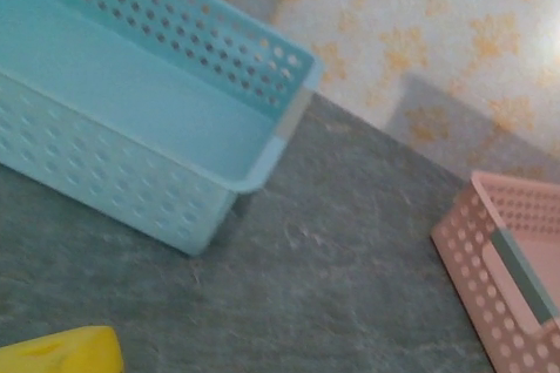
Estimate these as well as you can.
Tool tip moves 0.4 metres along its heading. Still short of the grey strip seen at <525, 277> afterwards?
no
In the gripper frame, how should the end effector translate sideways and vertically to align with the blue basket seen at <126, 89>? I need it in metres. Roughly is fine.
0.19 metres to the left / 0.03 metres down
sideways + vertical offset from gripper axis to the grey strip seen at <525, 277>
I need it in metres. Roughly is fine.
0.13 metres to the right / 0.14 metres down
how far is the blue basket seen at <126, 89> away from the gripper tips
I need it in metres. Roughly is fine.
0.37 metres
